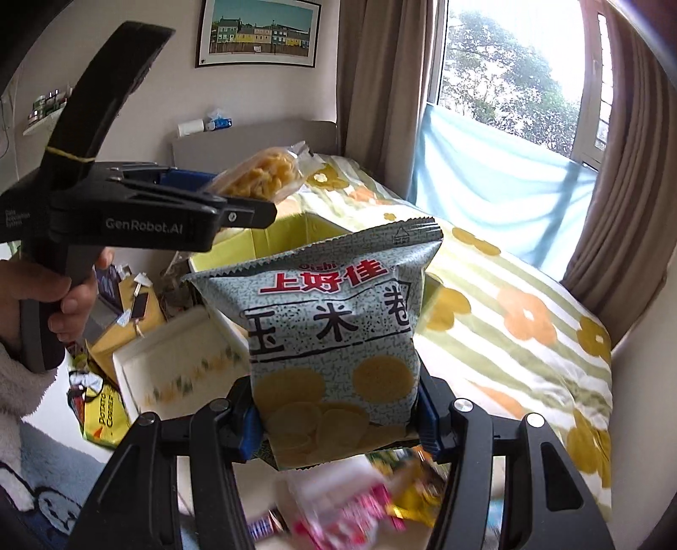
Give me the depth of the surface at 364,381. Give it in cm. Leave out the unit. 8.1
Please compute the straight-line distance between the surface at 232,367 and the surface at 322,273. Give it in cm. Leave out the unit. 33.5
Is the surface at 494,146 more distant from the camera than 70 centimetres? Yes
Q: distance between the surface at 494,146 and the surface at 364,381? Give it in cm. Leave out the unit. 153.6
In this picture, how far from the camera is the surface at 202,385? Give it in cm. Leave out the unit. 33.5
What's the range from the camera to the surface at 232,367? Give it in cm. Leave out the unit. 36.8
